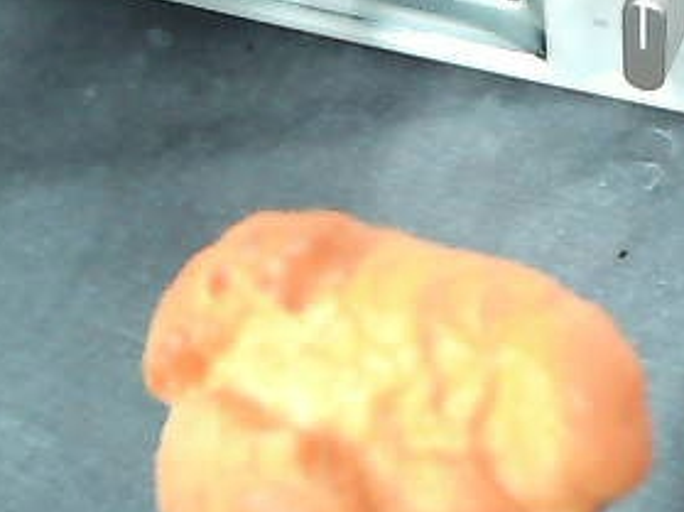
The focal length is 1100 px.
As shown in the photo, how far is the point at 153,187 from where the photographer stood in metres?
0.361

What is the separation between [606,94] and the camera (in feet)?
1.014

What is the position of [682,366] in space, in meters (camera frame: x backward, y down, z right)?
(-0.299, 0.030, 0.093)

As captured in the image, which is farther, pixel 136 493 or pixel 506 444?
pixel 136 493

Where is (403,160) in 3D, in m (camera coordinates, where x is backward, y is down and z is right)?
(-0.347, -0.030, 0.019)

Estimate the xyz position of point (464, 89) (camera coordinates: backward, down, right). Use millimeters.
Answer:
(-354, -53, 39)

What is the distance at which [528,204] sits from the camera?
1.086 feet

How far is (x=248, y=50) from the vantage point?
1.240 feet

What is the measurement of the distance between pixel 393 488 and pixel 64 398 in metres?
0.257

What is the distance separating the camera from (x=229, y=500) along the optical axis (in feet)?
0.303

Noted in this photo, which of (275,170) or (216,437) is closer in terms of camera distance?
(216,437)

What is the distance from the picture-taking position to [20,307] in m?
0.350

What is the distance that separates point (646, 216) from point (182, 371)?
0.799 feet

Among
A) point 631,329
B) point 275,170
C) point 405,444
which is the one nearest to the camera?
point 405,444

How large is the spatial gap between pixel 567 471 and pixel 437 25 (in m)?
0.241

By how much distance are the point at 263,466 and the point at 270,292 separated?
0.017 metres

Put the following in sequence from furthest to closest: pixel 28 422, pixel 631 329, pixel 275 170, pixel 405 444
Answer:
pixel 275 170
pixel 28 422
pixel 631 329
pixel 405 444

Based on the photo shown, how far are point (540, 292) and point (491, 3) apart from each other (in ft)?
0.684

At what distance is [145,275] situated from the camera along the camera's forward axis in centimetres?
34.6

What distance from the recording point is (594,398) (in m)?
0.095

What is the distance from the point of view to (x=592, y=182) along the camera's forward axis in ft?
1.083

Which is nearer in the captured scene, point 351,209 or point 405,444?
point 405,444
